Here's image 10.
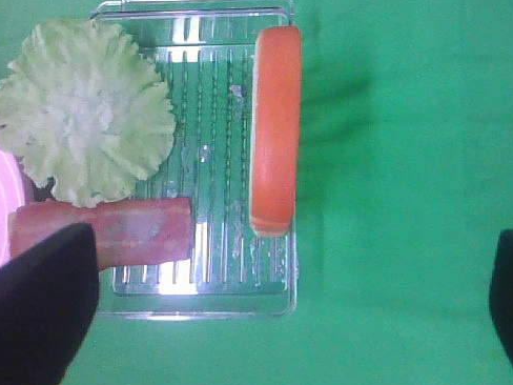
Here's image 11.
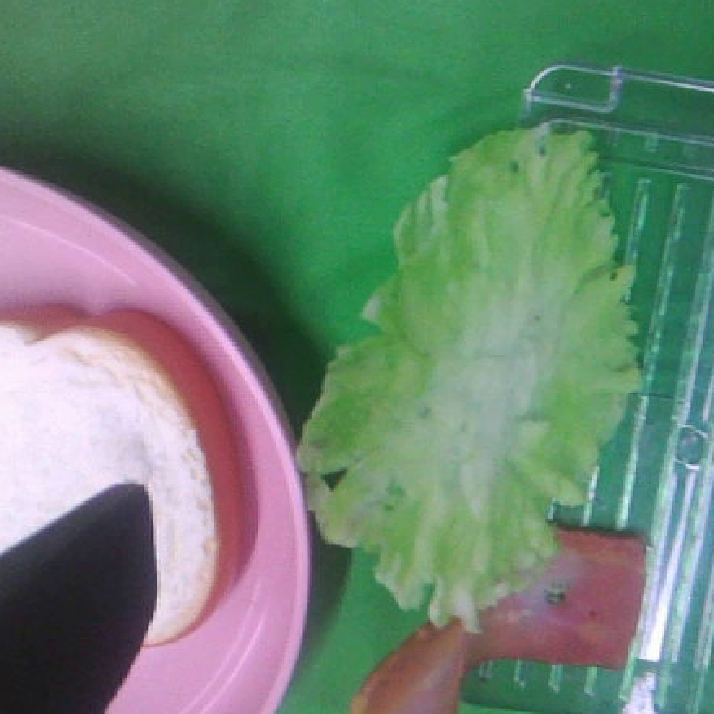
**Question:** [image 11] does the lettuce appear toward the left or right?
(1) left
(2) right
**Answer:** 2

